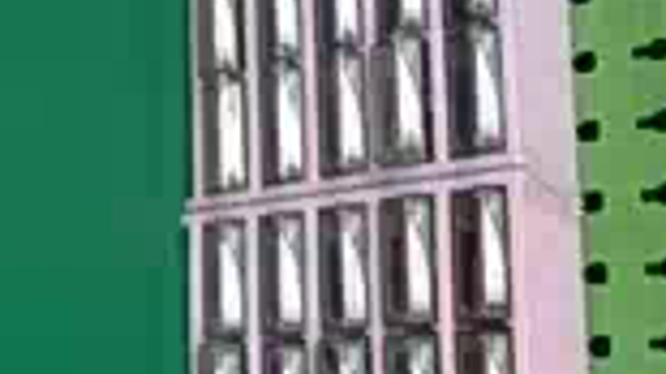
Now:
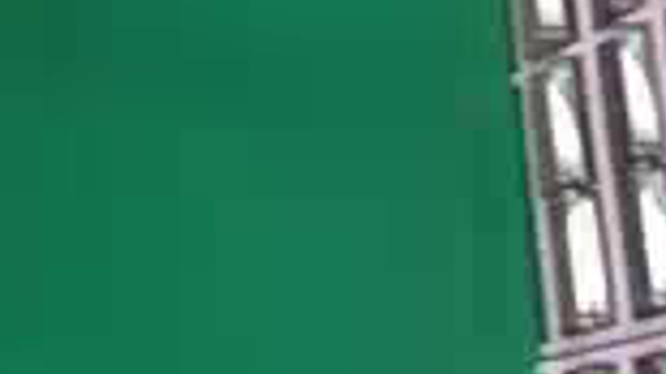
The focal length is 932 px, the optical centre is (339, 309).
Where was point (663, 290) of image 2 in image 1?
[287, 164]
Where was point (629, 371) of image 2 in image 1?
[255, 226]
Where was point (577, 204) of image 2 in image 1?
[227, 86]
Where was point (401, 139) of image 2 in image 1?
[86, 8]
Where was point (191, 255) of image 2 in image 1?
out of view
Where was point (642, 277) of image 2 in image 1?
[272, 152]
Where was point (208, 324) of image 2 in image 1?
out of view
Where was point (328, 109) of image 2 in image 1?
out of view
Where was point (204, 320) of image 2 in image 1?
out of view
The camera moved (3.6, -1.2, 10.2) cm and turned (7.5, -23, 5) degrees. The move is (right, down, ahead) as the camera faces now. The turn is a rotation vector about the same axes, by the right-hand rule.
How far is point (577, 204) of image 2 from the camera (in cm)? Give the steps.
In image 1: (227, 86)
Lens distortion: small
Corrected for the turn = (227, 86) rotated by (-7.5, 23, -5) degrees = (593, 203)
Parallax in x = 593 - 577 = 16 px
Pixels from centre = 593 - 339 = 254 px
Depth = (focal length * move right - pixels from centre * move ahead) / parallax = (932 * 3.6 - 254 * 10.2) / 16 = (3355.2 - 2590.8) / 16 = 764.4 / 16 = 47.8 cm
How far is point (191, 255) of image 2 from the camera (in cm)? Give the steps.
In image 1: out of view, so can't triangulate
Estimated depth ≈ 38.3 cm
